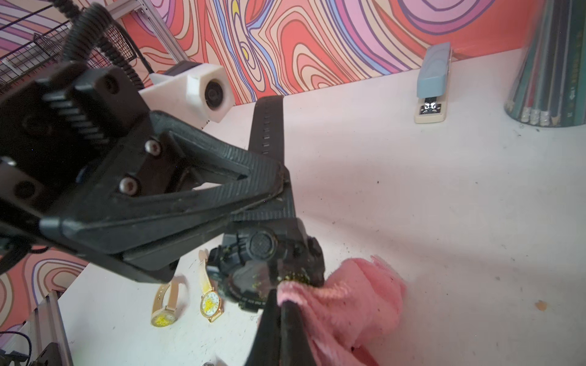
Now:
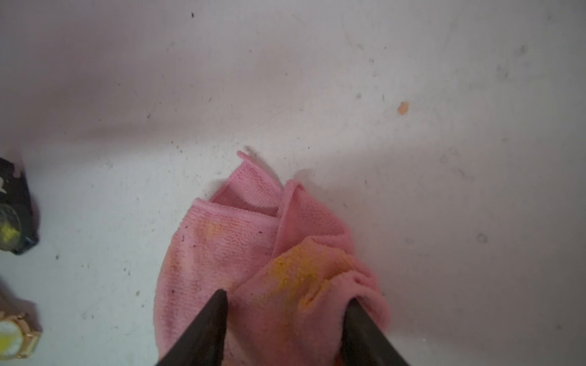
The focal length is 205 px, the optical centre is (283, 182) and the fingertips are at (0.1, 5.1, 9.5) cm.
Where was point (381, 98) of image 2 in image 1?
[519, 288]
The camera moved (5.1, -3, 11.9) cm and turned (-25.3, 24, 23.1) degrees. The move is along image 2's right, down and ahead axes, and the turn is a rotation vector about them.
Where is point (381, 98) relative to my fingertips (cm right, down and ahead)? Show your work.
Same point in image 1: (519, 288)
Lens distortion: small, but non-square pixels can throw off triangulation
Depth: about 12.4 cm
Right of the camera: about 5.9 cm
Down from the camera: about -4.8 cm
From the fingertips = (right, down, depth) - fingertips = (5.9, -4.8, 12.4) - (0.1, 5.1, 9.5) = (5.8, -9.9, 2.9) cm
Would the fingertips close on that exact spot? no
